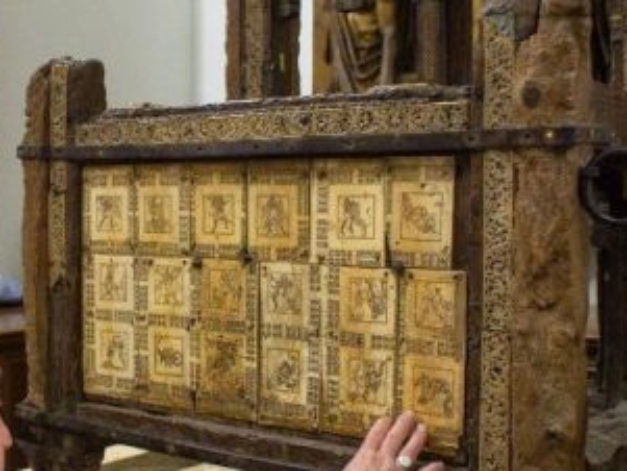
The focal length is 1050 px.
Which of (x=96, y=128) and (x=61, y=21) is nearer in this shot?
(x=96, y=128)

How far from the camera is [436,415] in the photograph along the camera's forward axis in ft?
6.48

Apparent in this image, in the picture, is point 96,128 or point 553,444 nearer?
point 553,444

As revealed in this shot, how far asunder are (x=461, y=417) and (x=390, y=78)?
2064 mm

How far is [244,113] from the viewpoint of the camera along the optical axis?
2.17m

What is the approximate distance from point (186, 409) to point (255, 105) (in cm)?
69

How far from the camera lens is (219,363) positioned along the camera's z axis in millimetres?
2242

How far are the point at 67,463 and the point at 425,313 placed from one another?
1043mm

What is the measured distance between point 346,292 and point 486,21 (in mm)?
564

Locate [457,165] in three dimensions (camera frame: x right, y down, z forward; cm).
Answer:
(26, -13, 195)

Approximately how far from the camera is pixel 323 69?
16.9 ft

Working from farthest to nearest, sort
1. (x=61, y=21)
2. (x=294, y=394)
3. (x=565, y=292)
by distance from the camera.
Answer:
1. (x=61, y=21)
2. (x=294, y=394)
3. (x=565, y=292)

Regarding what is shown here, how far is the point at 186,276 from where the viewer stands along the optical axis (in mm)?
2271

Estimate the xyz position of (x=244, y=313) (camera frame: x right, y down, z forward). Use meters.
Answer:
(-0.14, 0.16, 2.20)

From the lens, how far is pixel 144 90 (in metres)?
6.18

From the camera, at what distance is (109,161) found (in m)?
2.39

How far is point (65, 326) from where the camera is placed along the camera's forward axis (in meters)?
2.46

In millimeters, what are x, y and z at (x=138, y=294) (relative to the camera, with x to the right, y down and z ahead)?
(-398, 135, 2364)

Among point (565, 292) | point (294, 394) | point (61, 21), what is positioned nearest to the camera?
point (565, 292)

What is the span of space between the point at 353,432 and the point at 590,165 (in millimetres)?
671

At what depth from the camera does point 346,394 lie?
2069mm

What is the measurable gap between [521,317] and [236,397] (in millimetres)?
662
